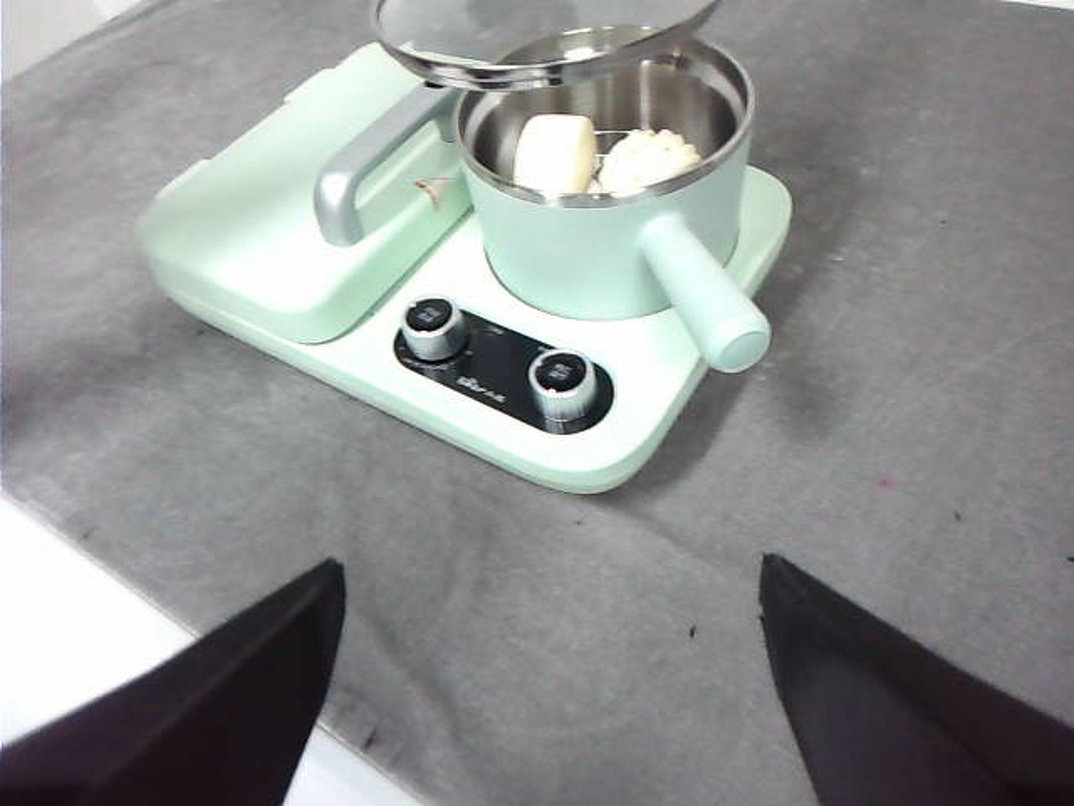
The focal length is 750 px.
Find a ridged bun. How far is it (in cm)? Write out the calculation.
Position in the image: (651, 163)
Edges: (598, 176), (686, 141)
Size in the image = sqrt((686 - 598)^2 + (176 - 141)^2) = 95 px
True size ≈ 5.1 cm
Depth = focal length * true size / size in the image = 750 * 5.1 / 95 = 40.3 cm
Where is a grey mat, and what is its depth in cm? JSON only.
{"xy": [938, 338], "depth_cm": 45.3}
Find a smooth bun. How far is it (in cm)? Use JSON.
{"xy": [556, 151], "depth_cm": 41.3}
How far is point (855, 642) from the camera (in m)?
0.09
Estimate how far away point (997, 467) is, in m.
0.40
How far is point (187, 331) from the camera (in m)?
0.53
